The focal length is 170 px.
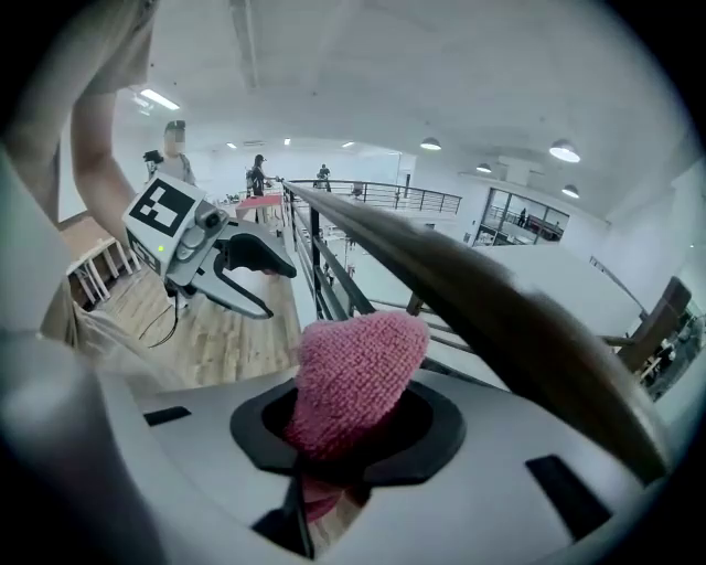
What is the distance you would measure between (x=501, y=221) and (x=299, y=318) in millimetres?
8630

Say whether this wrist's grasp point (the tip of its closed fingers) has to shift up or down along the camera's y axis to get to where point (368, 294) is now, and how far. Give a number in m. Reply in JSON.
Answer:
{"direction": "down", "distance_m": 0.272}

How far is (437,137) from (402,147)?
1.337m

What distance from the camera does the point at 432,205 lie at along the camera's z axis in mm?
6544

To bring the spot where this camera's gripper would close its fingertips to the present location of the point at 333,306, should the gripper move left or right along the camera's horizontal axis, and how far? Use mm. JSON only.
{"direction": "left", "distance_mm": 57}

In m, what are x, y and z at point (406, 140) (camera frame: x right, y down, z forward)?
(1.854, -4.500, 4.324)

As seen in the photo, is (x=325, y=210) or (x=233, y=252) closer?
(x=233, y=252)

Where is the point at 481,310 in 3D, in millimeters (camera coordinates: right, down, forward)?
(119, 28, 126)

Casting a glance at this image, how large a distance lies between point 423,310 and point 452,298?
2.334 m

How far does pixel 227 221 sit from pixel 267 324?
1.372m

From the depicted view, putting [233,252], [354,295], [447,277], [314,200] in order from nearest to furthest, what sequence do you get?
1. [447,277]
2. [233,252]
3. [354,295]
4. [314,200]

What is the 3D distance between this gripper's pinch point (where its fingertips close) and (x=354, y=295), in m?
0.362

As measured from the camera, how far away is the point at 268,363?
1050 millimetres

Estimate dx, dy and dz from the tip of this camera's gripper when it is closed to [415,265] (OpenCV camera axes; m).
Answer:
(0.091, -0.071, 0.097)

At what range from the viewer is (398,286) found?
108.09 inches

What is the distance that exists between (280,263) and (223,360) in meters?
1.335

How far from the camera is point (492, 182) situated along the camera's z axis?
516.2 centimetres

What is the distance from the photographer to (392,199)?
19.244 feet

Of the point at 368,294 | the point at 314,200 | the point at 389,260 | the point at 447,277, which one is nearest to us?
the point at 447,277

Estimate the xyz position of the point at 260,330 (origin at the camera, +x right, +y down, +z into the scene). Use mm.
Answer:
(-742, 427, 1283)

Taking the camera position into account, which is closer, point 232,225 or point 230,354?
point 232,225

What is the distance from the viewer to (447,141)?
4.410m

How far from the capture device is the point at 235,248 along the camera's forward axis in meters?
0.192

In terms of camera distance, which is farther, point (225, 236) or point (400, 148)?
point (400, 148)

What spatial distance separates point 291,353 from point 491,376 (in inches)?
76.23

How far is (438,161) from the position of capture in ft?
17.406

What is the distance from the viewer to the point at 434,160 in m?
5.240
